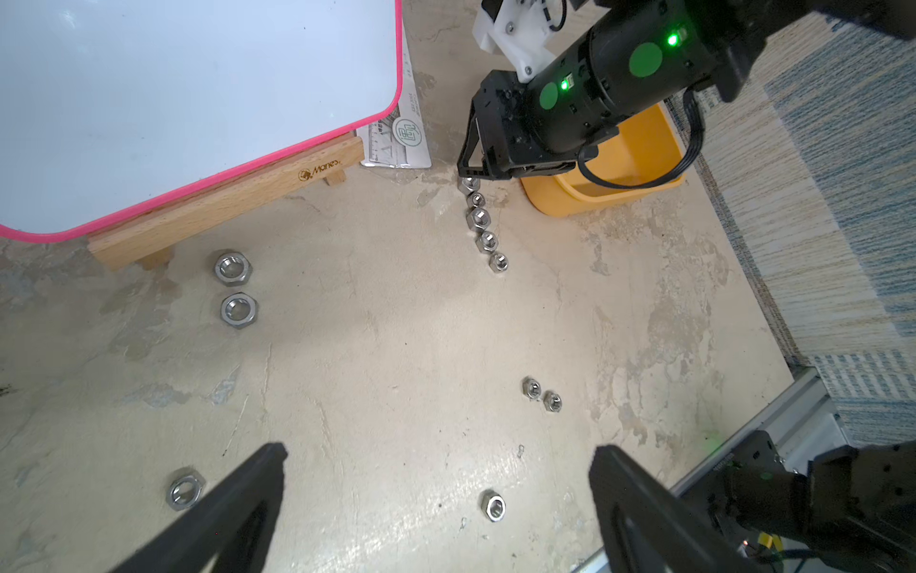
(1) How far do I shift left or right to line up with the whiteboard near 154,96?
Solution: Roughly 163 mm left for the whiteboard.
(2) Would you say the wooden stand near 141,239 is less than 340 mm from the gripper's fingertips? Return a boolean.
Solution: true
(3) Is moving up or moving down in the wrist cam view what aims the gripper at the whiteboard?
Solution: Up from the camera's view.
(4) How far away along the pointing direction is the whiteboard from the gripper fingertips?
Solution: About 140 mm along the axis.
